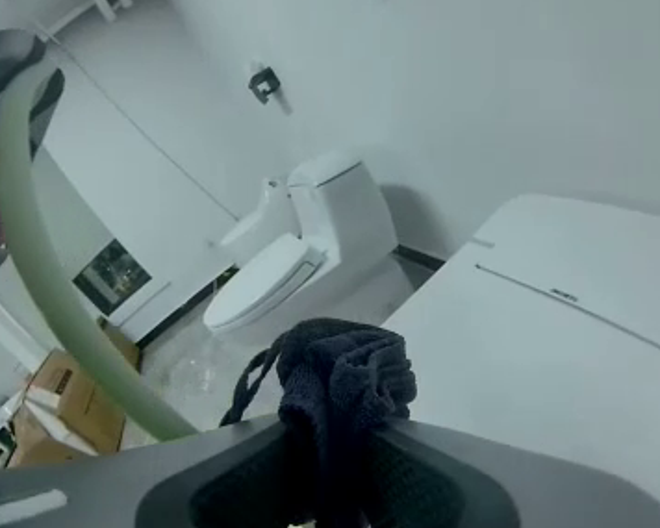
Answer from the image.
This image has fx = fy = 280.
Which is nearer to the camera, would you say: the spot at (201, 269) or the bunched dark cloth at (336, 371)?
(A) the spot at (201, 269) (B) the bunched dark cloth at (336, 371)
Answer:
B
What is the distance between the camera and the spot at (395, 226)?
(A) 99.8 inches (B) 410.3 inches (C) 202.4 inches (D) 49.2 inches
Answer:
D
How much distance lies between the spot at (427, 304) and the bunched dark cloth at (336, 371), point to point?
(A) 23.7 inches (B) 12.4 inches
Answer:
B
